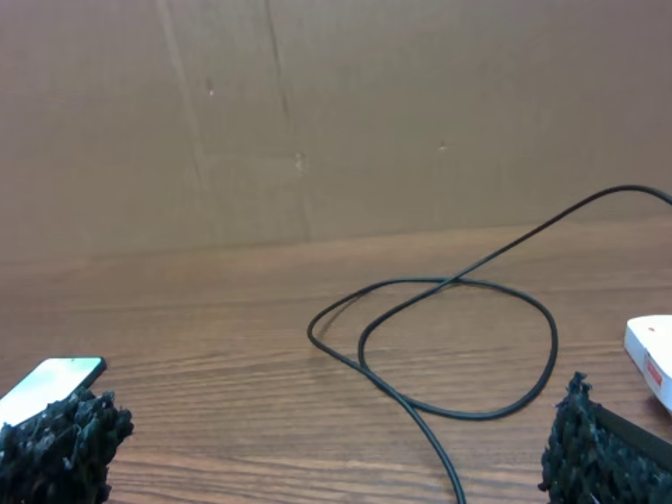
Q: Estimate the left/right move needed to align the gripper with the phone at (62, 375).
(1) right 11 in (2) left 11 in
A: (2)
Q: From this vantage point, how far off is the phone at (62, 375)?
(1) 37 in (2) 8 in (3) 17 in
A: (3)
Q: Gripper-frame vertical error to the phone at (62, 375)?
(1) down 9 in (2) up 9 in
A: (1)
